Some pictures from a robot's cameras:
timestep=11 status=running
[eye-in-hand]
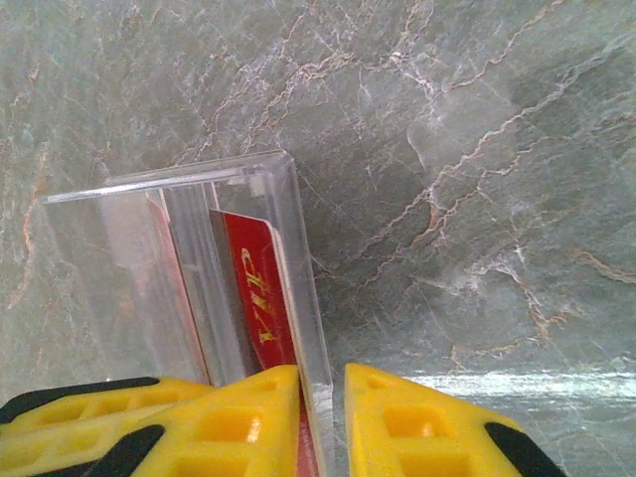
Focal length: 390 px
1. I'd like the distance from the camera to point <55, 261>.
approx. 269 millimeters
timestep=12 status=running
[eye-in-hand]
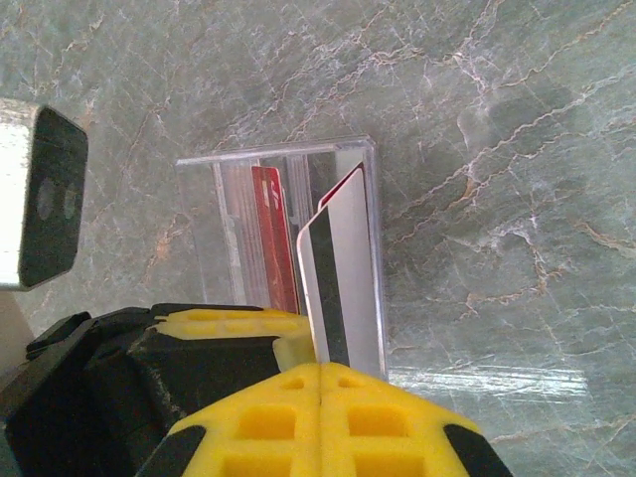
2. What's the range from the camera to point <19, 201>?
approx. 85 millimeters
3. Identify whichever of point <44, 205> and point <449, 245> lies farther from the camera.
point <449, 245>
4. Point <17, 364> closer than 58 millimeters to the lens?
no
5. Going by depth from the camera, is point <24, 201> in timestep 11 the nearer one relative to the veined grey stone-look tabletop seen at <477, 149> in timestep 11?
no
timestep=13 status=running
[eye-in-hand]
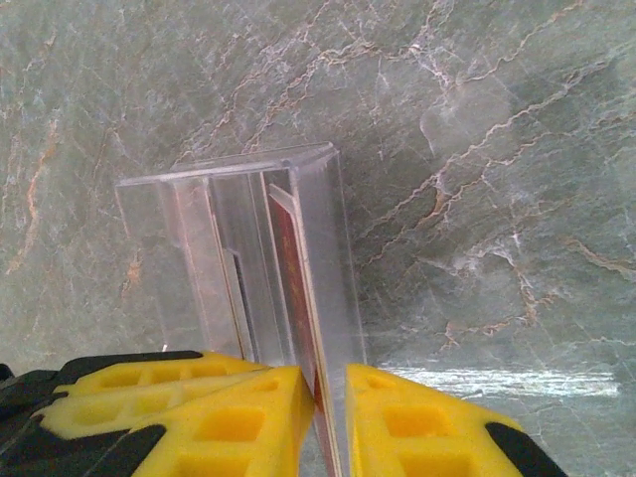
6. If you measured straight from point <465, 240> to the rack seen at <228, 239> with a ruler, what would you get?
approx. 112 millimeters
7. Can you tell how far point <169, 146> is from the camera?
approx. 197 millimeters
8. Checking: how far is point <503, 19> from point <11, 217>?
approx. 360 millimeters
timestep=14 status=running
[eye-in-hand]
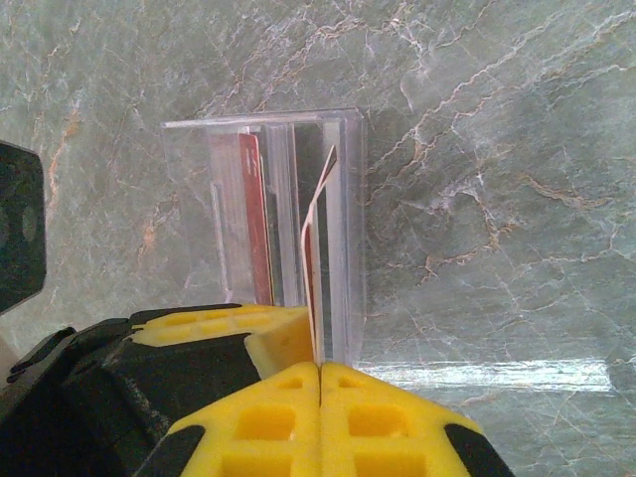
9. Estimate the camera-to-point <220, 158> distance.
approx. 216 millimeters
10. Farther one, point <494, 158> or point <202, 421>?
point <494, 158>
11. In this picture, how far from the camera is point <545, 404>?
approx. 168 millimeters
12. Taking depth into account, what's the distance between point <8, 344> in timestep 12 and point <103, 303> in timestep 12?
approx. 209 millimeters
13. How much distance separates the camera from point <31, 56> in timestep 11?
approx. 216 millimeters
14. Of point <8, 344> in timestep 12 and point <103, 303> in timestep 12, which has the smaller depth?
point <8, 344> in timestep 12
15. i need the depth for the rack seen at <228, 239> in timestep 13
approx. 193 millimeters
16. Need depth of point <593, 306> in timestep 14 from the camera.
approx. 149 millimeters
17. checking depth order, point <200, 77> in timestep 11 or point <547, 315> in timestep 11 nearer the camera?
point <547, 315> in timestep 11
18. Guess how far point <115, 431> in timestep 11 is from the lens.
approx. 88 millimeters
